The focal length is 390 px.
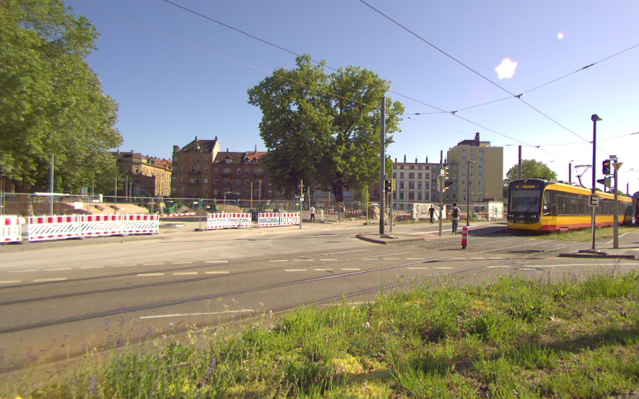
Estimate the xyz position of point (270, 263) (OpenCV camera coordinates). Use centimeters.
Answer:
(-121, 153, 978)

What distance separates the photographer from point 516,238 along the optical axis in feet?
60.3

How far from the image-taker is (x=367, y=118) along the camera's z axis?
5264 centimetres

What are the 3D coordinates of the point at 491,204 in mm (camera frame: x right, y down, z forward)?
(24334, 672, 54882)

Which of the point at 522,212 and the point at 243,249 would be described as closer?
the point at 243,249

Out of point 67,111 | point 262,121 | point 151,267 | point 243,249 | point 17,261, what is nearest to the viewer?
point 151,267

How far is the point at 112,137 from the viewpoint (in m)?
39.8

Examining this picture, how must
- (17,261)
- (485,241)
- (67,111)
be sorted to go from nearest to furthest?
(17,261)
(485,241)
(67,111)

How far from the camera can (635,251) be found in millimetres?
13402

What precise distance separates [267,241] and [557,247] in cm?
1111

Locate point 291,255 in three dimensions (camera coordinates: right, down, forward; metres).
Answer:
(-0.80, 1.55, 11.39)

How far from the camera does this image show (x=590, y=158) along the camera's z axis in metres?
13.4

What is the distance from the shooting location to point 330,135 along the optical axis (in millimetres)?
54036

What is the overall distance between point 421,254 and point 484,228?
47.3 feet

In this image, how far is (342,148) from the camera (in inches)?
2362

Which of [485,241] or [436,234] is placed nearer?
[485,241]

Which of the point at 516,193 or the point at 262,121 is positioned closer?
the point at 516,193

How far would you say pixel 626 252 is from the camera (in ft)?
42.3

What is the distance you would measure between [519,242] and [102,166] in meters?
42.3

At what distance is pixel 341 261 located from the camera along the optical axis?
1032cm

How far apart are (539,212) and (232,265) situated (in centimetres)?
2061

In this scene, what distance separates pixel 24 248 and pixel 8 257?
10.3ft

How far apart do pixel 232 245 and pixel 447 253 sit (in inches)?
296
